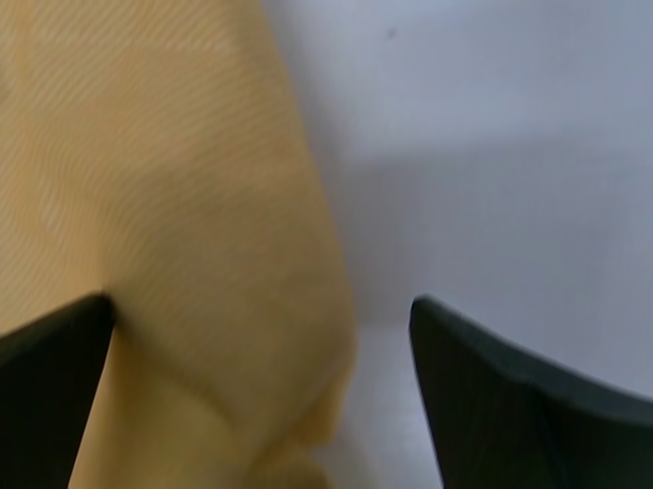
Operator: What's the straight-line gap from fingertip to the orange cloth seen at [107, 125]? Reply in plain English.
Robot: Straight-line range from the fingertips to the orange cloth seen at [107, 125]: 63 millimeters.
